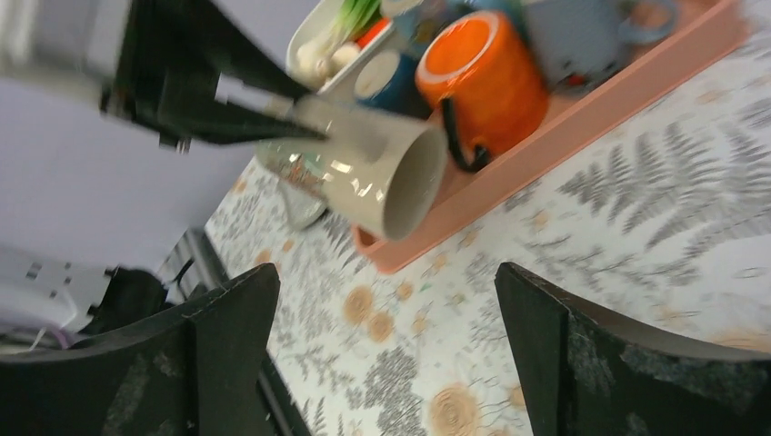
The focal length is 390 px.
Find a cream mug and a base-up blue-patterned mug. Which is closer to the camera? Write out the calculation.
Cream mug: pixel (370, 170), depth ≈ 24.3 cm
Base-up blue-patterned mug: pixel (585, 34), depth ≈ 27.6 cm
Depths: 24.3 < 27.6
Answer: cream mug
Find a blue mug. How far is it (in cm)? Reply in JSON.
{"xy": [384, 86], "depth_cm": 40.1}
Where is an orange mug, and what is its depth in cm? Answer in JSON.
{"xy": [477, 77], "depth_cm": 29.0}
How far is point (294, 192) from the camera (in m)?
0.545
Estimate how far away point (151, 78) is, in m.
0.184
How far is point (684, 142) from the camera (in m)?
0.271
